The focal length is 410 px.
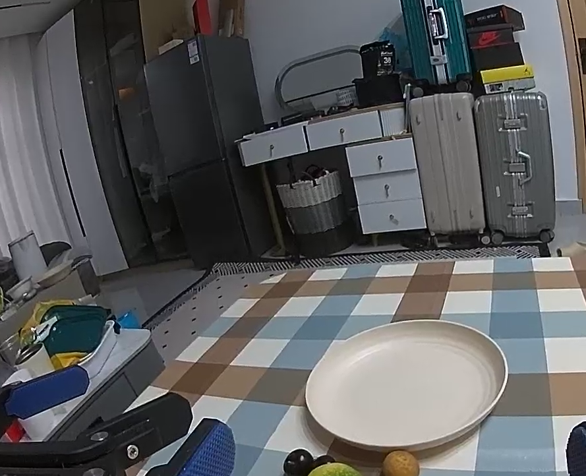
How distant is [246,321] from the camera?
0.64 m

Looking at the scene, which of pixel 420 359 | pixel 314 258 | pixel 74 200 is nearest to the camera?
pixel 420 359

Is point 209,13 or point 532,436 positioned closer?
point 532,436

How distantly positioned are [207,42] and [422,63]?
48.88 inches

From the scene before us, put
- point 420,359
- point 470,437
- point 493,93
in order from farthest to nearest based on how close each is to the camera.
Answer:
point 493,93 > point 420,359 > point 470,437

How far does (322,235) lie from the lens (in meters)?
2.22

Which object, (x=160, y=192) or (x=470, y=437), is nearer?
(x=470, y=437)

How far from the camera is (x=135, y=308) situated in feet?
7.82

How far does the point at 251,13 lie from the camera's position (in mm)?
2475

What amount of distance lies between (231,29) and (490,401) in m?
2.76

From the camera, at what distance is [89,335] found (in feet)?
2.83

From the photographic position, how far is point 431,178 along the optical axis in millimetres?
1864

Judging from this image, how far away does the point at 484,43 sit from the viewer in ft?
5.49

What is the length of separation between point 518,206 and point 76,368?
1.88 m

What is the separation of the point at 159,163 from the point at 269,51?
1040 millimetres

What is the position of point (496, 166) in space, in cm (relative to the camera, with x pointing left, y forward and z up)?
(-90.6, 168.4, 36.1)

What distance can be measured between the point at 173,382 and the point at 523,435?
438 millimetres

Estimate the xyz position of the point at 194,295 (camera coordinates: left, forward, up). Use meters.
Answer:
(0.559, 2.221, -0.300)

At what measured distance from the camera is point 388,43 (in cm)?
182.8

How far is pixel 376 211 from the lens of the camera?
2064 millimetres

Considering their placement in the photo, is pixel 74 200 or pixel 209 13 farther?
pixel 74 200

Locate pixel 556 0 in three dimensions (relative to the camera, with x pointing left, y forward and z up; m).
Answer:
(-1.300, 1.631, 1.428)

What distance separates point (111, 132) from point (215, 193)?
1.16 metres
